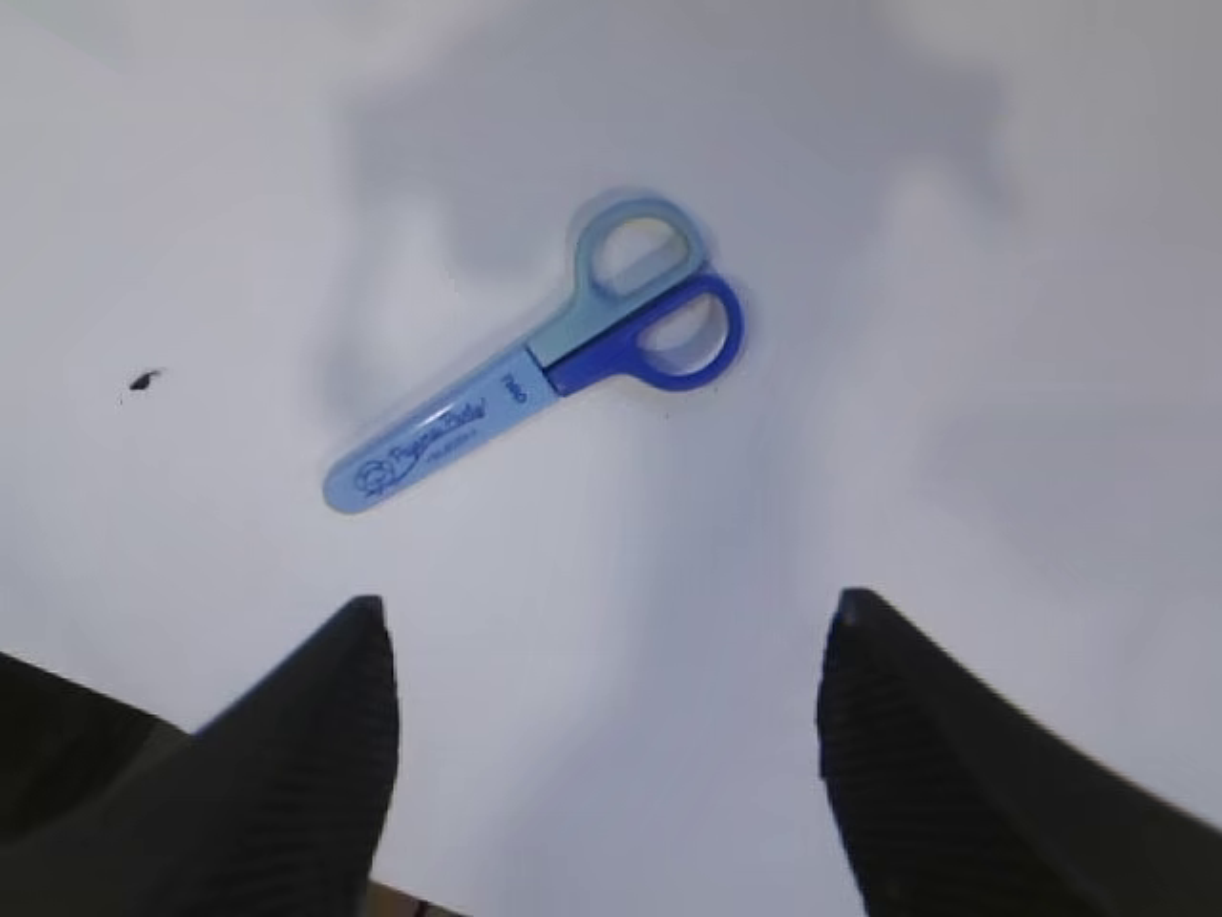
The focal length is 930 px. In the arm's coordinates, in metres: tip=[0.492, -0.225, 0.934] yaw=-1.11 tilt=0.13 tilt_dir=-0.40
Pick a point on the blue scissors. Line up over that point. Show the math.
Blue scissors: at (537, 373)
Going straight down, the gripper lands at: (548, 349)
Error right in the image ~ -0.003 m
Error up in the image ~ -0.005 m
Image right, in the arm's axes = (cos(yaw), sin(yaw)) = (cos(-1.11), sin(-1.11)) = (0.445, -0.896)
Image up, in the arm's axes = (-sin(yaw), cos(yaw)) = (0.896, 0.445)
Move = error right * image right + error up * image up = -0.003 * (0.445, -0.896) + (-0.005) * (0.896, 0.445) = (-0.006, 0.000) m
Target = tip + move = (0.492, -0.225) + (-0.006, 0.000) = (0.486, -0.225) m
Length of the move = sqrt((-0.006)**2 + 0.000**2) = 0.006 m
Lined up to begin with (within 0.02 m)? 0.006 < 0.02, so yes
